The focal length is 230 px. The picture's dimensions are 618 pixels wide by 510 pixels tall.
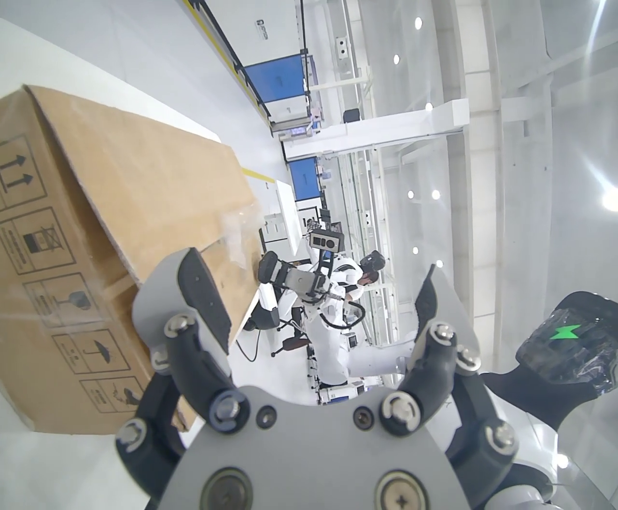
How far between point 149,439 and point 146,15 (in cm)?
241.1

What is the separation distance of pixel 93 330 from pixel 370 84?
663.1 cm

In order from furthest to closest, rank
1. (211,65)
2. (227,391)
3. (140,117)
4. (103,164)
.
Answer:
(211,65)
(140,117)
(103,164)
(227,391)

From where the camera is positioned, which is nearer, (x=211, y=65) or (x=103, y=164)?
(x=103, y=164)

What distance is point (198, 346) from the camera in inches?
2.81

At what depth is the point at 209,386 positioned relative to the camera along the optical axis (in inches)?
2.56

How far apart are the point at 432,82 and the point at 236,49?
147.14 inches

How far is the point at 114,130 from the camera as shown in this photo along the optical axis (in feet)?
0.47

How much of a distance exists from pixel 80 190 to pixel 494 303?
6373 mm

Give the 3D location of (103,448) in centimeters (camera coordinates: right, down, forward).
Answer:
(-24.2, 22.1, 23.7)

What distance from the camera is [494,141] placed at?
4064mm

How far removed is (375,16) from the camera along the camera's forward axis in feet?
15.27

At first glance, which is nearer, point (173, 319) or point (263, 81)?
point (173, 319)

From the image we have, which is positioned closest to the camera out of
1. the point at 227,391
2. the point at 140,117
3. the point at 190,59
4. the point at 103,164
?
the point at 227,391

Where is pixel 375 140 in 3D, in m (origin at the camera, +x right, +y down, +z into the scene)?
(1.321, -2.520, 5.065)

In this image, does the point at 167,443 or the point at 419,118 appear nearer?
the point at 167,443

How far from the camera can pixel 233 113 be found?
2973 millimetres

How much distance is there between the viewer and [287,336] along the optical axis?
3.45m

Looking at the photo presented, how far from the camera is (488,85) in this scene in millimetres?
3785

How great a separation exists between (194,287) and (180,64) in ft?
8.42

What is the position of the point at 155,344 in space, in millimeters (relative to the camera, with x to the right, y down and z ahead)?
(-55, 31, 78)

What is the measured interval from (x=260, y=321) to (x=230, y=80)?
10.299 feet

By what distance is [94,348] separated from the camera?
0.14 meters
